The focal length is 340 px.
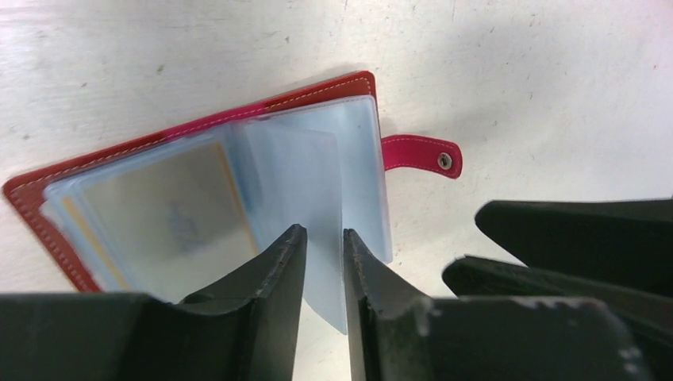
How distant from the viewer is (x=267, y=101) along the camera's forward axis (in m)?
0.158

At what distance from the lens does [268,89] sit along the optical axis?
157mm

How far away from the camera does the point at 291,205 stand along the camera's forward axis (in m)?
0.155

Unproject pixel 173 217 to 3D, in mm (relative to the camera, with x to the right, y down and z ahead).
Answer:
(-76, 10, 160)

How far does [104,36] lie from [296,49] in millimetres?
74

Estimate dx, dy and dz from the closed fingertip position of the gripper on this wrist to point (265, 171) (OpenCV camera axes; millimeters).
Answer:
(-26, -28, 7)

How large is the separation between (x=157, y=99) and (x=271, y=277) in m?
0.094

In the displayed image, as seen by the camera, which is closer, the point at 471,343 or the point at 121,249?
the point at 471,343

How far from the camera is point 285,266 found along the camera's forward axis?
0.335ft

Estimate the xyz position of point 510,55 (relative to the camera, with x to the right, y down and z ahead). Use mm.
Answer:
(116, -92, 225)

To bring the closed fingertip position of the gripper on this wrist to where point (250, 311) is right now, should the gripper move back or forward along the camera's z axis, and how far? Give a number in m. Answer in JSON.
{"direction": "back", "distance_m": 0.084}

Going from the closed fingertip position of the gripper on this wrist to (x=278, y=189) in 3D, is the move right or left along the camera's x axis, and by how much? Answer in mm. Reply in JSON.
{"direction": "left", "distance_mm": 20}

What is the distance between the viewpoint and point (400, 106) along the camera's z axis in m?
0.198

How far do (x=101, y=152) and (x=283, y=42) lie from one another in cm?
8.8

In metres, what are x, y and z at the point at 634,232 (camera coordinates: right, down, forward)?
(0.104, 0.013, 0.117)

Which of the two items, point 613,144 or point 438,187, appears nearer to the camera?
point 438,187

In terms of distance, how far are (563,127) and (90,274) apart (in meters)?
0.349

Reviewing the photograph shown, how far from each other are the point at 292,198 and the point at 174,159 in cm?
5.4

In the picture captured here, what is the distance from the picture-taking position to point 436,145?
19.1 cm

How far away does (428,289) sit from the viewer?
0.961 feet

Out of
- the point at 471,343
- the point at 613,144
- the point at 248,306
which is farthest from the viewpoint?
the point at 613,144

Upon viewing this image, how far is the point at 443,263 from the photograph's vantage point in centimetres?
28.8

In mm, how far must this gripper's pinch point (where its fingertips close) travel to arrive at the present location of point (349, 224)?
39

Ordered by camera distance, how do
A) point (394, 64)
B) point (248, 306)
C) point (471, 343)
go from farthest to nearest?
point (394, 64) → point (248, 306) → point (471, 343)

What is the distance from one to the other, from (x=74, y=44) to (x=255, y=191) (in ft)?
0.286

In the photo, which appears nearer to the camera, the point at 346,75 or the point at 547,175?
the point at 346,75

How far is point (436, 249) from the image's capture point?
274 mm
